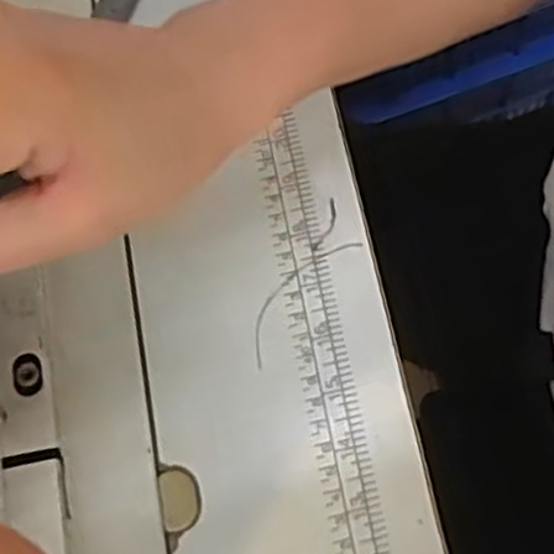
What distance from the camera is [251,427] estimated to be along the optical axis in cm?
36.7

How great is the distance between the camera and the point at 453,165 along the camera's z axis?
0.527 metres

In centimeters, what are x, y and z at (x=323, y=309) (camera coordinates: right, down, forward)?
(2.2, 1.5, 37.9)

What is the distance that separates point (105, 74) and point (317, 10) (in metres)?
0.102

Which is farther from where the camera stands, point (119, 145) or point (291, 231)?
point (291, 231)

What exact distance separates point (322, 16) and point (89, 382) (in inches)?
7.49

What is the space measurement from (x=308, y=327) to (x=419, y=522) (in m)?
0.097

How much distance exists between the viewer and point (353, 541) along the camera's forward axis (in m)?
0.349

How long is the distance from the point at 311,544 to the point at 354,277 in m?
0.118

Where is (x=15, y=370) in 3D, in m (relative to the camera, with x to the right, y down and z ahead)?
(-0.113, 0.040, 0.366)

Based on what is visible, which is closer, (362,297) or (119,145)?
(119,145)

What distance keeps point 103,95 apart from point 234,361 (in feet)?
0.611

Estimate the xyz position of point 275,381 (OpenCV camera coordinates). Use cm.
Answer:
(0.0, 4.6, 37.1)

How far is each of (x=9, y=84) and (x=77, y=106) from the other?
0.056 feet

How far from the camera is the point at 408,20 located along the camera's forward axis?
33.5 cm

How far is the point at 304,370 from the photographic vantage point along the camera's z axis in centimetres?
37.1

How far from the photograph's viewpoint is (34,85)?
201 mm

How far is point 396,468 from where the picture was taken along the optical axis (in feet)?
1.158

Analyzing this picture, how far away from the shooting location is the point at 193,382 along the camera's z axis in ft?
1.233

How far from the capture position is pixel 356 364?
36.9cm
